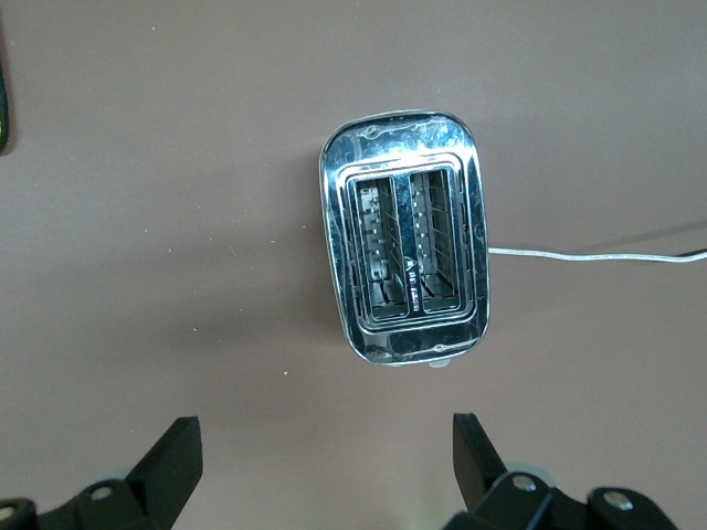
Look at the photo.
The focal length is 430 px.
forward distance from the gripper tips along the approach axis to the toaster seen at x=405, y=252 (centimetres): 26.5
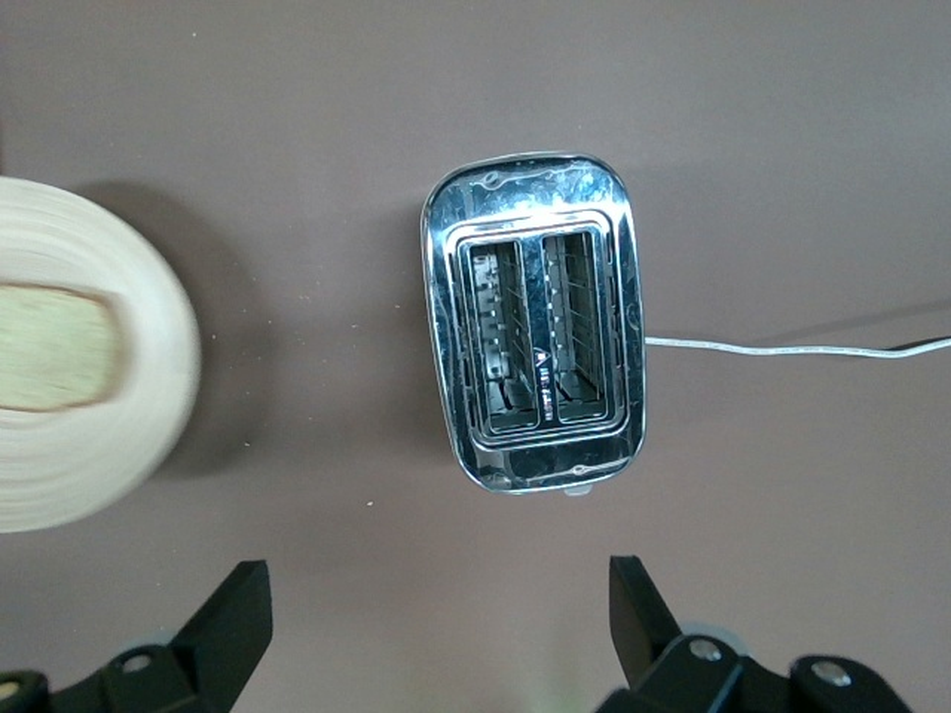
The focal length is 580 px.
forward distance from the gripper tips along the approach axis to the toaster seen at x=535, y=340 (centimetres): 26.8
